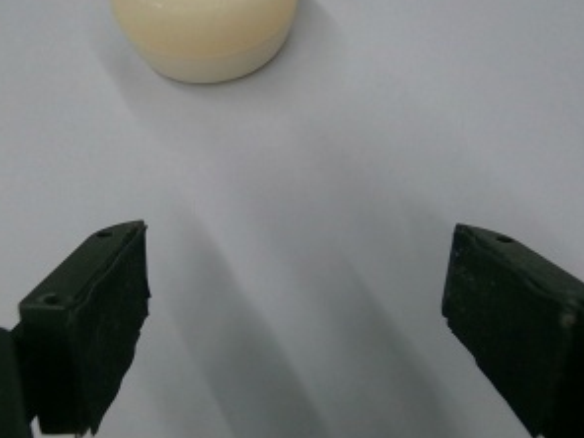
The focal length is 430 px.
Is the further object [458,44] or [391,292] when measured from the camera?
[458,44]

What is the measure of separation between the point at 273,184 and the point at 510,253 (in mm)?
80

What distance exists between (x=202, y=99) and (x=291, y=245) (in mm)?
66

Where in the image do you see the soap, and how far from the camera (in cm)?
(206, 22), 13.1 cm

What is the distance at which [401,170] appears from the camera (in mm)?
147

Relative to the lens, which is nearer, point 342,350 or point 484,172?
point 342,350

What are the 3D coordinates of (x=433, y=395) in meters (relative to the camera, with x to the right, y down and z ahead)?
(0.038, 0.048, 0.121)

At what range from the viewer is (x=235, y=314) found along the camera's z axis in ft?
0.421

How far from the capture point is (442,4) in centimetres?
17.4

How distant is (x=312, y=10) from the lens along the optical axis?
0.570 feet

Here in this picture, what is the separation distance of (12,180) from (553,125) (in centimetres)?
19.0

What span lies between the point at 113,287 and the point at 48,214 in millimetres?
86

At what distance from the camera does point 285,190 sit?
14.4 cm

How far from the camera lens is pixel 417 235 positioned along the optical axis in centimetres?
13.8

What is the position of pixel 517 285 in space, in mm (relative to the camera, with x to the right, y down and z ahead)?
(38, 11, 76)

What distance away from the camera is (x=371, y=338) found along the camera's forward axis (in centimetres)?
12.6

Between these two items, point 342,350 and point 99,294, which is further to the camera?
point 342,350

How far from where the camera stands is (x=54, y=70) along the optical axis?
163 millimetres
